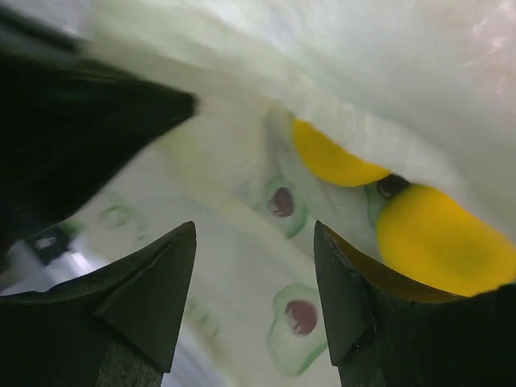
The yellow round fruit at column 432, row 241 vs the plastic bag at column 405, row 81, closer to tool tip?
the yellow round fruit

